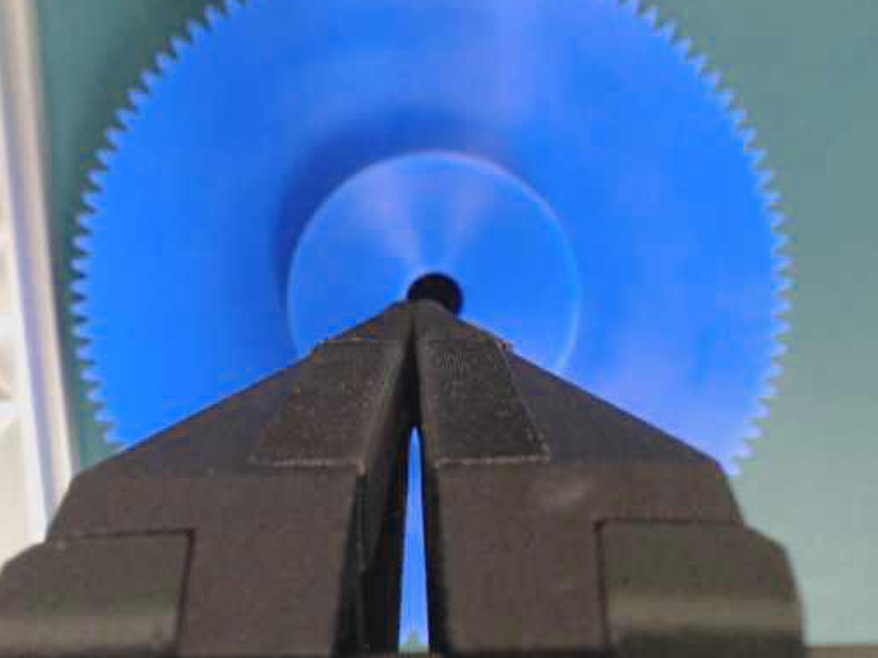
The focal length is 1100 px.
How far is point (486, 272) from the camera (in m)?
0.235
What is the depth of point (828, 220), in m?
0.259
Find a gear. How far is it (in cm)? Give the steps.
Pixel: (403, 111)
Endpoints: (94, 181), (771, 208)
Apparent size = √((771 − 94)² + (208 − 181)²) = 678 px
Actual size ≈ 15.0 cm
Depth = focal length × actual size ÷ apparent size = 1100 × 15.0 ÷ 678 = 24.3 cm
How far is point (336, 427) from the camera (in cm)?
11.0
